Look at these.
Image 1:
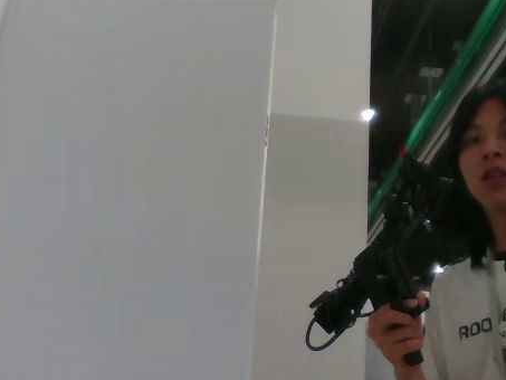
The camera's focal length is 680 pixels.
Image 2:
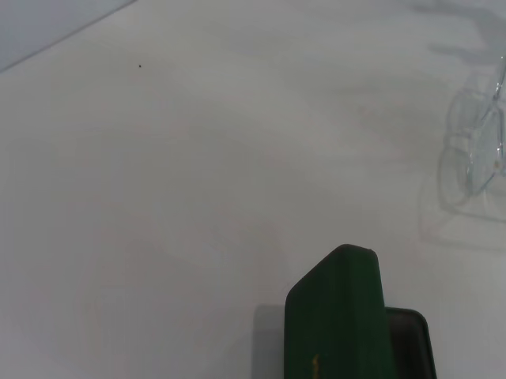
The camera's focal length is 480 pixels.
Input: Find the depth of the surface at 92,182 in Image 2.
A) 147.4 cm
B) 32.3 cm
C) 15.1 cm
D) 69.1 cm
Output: B)
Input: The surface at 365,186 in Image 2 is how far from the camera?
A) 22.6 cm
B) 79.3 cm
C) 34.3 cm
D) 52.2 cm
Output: C)
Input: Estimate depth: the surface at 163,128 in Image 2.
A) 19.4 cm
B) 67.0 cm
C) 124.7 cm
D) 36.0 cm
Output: D)
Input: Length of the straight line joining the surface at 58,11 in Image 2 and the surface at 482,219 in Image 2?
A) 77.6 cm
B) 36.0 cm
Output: B)
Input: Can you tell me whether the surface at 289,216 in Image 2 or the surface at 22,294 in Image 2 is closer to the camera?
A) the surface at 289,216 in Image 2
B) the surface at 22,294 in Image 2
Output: B)
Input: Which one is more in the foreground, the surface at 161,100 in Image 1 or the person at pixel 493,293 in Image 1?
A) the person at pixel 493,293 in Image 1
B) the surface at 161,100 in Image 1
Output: B)
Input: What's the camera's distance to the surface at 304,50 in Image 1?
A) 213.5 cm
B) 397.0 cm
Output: A)
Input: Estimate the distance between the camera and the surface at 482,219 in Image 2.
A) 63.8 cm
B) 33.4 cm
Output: B)
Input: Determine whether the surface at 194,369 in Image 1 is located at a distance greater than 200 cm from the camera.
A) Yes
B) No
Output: B)
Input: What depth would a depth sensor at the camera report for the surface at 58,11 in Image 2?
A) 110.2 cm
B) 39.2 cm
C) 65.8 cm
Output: B)
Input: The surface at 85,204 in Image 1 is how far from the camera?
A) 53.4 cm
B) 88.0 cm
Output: B)
